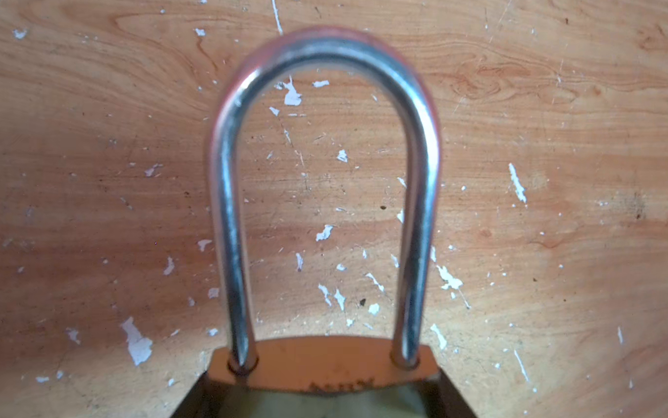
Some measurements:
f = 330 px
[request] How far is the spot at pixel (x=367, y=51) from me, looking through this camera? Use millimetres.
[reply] 57 mm.
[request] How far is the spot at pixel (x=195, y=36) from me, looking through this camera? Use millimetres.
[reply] 174 mm.
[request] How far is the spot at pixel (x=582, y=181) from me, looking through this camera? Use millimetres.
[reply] 277 mm.
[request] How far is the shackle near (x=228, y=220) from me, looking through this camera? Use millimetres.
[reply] 68 mm.
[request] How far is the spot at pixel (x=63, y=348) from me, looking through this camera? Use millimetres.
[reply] 138 mm.
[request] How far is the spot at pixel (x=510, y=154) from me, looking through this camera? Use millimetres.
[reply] 251 mm.
